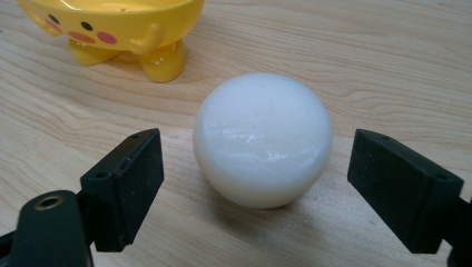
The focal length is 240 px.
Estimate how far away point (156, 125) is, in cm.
15.3
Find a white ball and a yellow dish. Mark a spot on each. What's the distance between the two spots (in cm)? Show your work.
White ball: at (263, 130), depth ≈ 10.6 cm
Yellow dish: at (110, 27), depth ≈ 12.6 cm
Difference across the image ≈ 9.5 cm
Depth difference = 12.6 - 10.6 = 2.0 cm
Distance = √(difference across the image² + depth difference²) = √(9.5² + 2.0²) = 9.7 cm
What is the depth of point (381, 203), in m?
0.079
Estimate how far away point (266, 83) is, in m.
0.120
